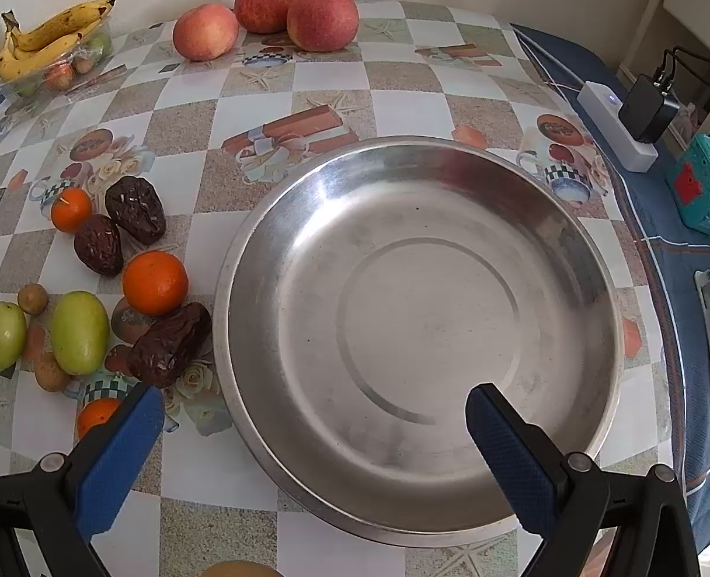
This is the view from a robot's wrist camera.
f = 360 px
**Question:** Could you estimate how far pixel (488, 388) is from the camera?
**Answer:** 4.1 in.

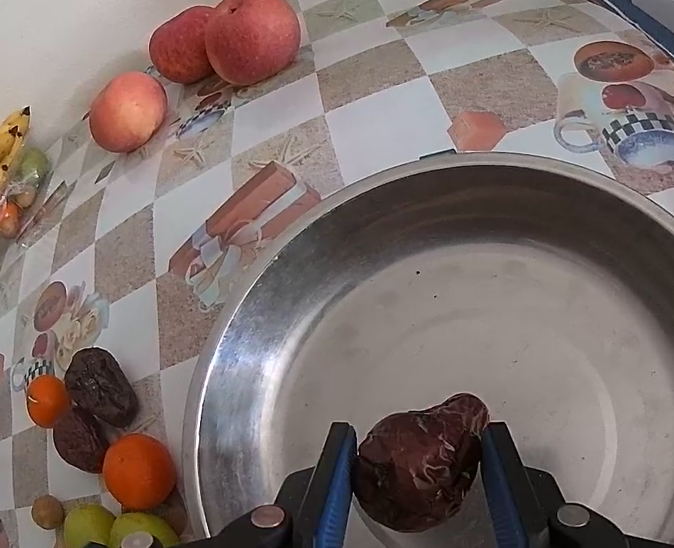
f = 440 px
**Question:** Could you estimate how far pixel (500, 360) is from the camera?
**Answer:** 6.6 in.

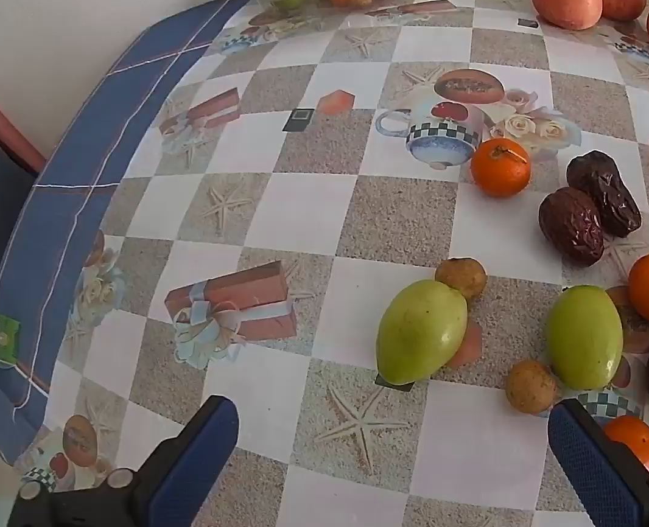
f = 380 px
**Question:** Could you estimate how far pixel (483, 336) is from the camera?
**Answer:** 7.1 in.

